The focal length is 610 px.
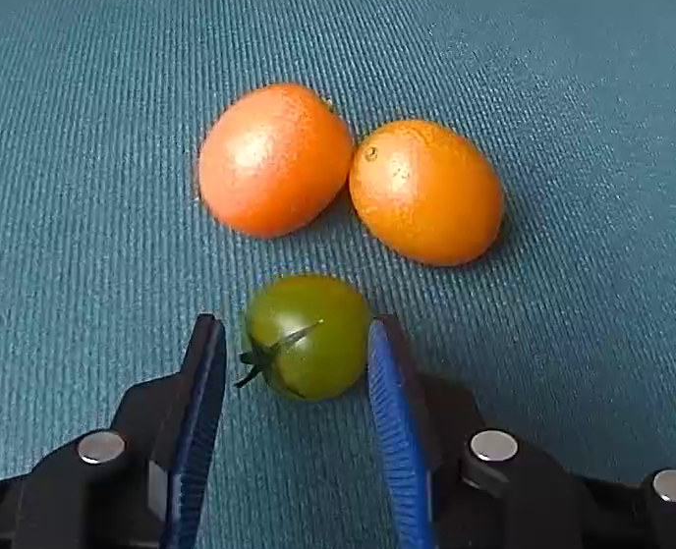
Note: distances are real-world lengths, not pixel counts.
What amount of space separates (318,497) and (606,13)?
0.877ft

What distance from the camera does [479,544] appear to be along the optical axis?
2.85 inches

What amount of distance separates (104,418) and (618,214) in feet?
0.562

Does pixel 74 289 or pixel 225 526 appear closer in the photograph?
pixel 225 526

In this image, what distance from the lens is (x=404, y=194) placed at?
0.144 meters

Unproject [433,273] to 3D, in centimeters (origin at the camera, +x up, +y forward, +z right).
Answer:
(0.0, 16.9, 2.7)

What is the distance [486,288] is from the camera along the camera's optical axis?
0.170 m

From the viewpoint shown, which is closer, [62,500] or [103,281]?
[62,500]

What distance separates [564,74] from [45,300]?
21.2cm

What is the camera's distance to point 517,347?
161mm

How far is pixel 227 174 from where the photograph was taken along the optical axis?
5.66 inches

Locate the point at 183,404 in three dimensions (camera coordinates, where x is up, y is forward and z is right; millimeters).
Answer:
(-21, 93, -24)

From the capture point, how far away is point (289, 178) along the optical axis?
143 mm

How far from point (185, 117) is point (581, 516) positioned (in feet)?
0.530

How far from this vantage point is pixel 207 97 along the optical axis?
19.2 cm

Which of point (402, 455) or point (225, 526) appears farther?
point (225, 526)

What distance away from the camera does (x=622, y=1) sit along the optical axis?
0.279 meters

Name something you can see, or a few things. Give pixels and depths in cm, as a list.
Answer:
- green tomato [308,335]: 12.6 cm
